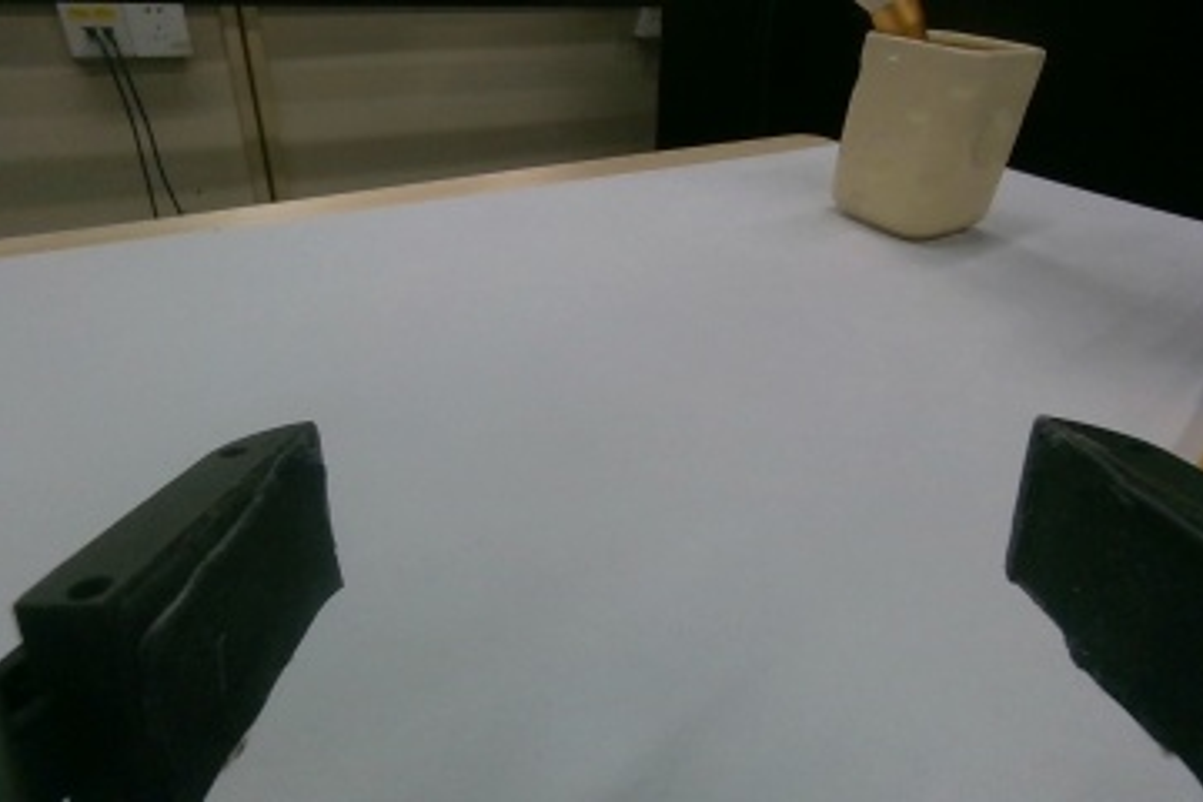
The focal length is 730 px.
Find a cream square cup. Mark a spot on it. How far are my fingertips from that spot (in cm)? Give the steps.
Where the fingertips would meet: at (660, 449), depth ≈ 11.4 cm
Cream square cup: at (944, 88), depth ≈ 39.8 cm
Ahead = object depth - fingertip depth = 39.8 - 11.4 = 28.4 cm
Right of the fingertips ≈ 18.1 cm
Down from the fingertips ≈ -18.0 cm
Distance = √(ahead² + right² + down²) = √(28.4² + 18.1² + (-18.0)²) = 38.2 cm
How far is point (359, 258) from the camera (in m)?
0.374
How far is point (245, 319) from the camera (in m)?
0.313
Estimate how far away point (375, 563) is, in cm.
20.3
